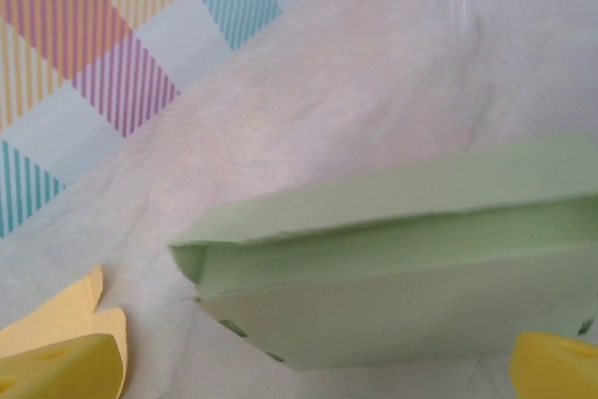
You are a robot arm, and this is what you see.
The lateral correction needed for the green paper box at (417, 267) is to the right.
